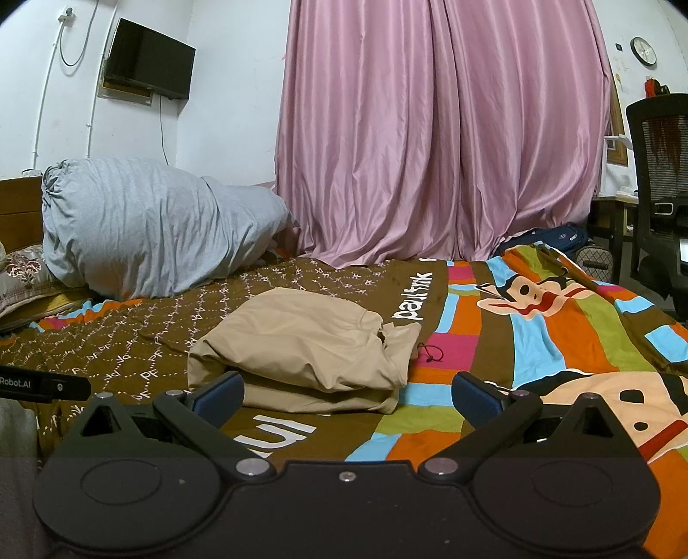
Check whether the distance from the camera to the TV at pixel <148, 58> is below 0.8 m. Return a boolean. false
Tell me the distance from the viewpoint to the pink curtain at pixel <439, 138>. 1.3 m
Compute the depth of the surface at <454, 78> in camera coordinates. 1.2 m
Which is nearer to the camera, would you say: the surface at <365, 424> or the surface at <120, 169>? the surface at <365, 424>
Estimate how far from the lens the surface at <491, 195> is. 1.3 m
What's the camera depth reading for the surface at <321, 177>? 1.4 m
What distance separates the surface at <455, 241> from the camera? 1.4 m
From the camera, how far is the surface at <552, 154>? 1.2 m
